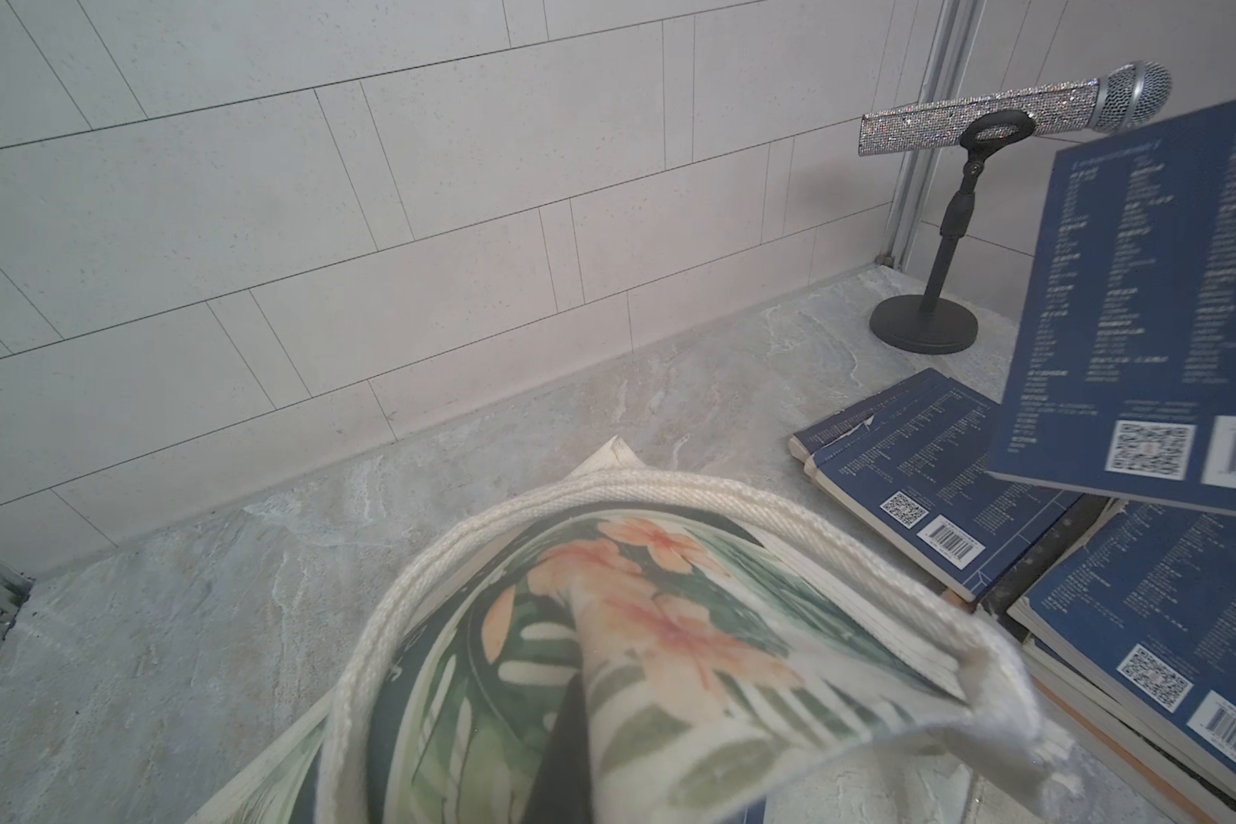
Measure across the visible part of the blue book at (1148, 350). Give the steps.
True span: about 21.3 cm
Opposite edges: (1148, 126), (1148, 499)
Apparent span = 499 - 126 = 373 px
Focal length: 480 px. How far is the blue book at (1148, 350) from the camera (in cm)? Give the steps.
Distance from the camera = focal length * true span / apparent span = 480 * 21.3 / 373 = 27.4 cm
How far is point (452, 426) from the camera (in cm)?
57.2
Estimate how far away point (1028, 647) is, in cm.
31.3
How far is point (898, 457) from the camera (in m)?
0.420
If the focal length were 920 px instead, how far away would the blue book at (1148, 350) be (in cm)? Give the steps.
Distance from the camera = focal length * true span / apparent span = 920 * 21.3 / 373 = 52.5 cm
